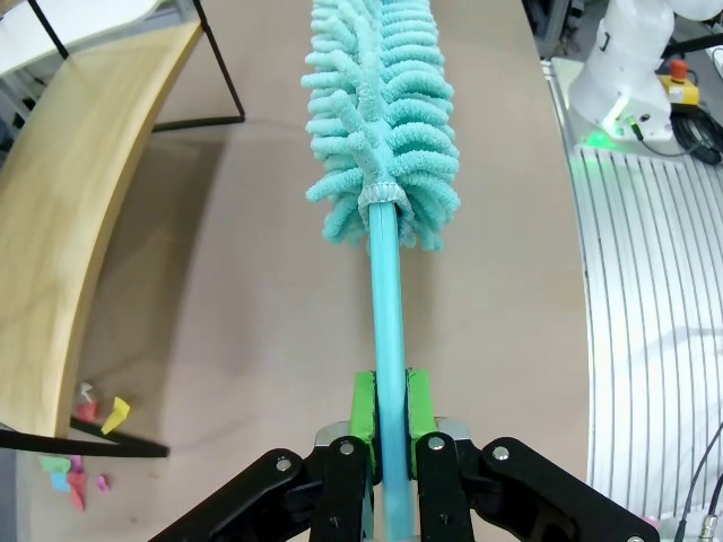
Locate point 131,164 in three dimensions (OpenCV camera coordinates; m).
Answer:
(-0.181, -0.088, 0.272)

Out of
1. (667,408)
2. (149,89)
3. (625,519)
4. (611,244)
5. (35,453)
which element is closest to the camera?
(625,519)

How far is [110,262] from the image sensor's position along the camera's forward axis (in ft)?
1.387

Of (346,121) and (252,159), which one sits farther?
(252,159)

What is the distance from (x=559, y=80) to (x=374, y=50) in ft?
2.266

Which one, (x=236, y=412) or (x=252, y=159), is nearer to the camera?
(x=236, y=412)

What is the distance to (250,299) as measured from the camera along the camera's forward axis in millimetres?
392

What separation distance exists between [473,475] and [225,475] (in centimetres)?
30.8

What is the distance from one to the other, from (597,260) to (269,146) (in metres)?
0.475

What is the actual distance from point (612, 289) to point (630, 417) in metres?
0.183

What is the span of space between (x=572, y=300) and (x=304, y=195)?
29.7 centimetres

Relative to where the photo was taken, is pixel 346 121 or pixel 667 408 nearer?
pixel 346 121

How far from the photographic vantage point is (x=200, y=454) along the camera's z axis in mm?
337

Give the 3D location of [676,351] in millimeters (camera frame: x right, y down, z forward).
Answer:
(450, 107, 470)

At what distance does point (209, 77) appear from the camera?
0.528 metres

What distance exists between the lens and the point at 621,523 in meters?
0.066

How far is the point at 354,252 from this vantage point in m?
0.403

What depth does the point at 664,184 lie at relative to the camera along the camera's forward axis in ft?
1.885

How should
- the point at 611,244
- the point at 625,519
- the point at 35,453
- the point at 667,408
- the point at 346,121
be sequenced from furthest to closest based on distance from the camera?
the point at 611,244 > the point at 667,408 > the point at 35,453 > the point at 346,121 > the point at 625,519

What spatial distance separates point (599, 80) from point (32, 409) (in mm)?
818

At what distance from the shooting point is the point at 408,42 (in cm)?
14.9

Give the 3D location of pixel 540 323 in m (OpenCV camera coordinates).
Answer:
(0.165, 0.043, 0.364)

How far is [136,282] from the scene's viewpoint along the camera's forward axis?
0.410 meters
